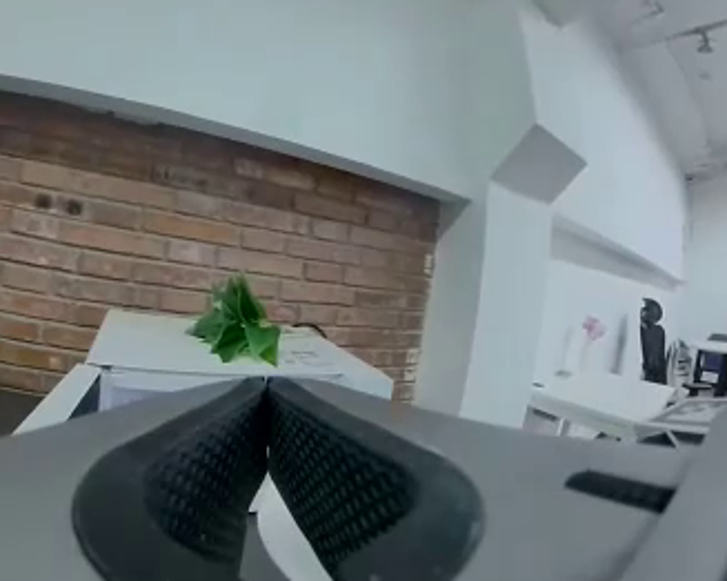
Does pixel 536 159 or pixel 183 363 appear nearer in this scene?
pixel 183 363

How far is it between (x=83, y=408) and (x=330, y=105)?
2.424 ft

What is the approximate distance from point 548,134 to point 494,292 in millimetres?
487

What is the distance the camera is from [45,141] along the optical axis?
0.445 meters

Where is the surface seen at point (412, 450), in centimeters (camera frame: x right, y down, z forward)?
(1.2, 3.6, 7.8)

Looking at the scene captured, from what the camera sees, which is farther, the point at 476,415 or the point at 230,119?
the point at 476,415

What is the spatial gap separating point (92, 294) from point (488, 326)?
1.057 metres

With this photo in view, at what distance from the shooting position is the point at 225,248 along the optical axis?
0.732 meters

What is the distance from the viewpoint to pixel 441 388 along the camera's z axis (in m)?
1.088

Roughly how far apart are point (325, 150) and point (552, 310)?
1530mm

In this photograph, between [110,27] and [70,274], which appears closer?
[110,27]

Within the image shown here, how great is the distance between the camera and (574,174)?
112.2 centimetres

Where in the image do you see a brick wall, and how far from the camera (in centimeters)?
(3,234), 42.9 centimeters

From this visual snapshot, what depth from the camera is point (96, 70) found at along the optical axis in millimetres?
396

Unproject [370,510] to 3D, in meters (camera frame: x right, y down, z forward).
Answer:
(0.004, 0.053, 0.078)

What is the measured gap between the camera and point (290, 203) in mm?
816

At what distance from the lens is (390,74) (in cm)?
79.5

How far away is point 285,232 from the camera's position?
81.9 cm

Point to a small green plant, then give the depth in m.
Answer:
(238,319), 0.474 m
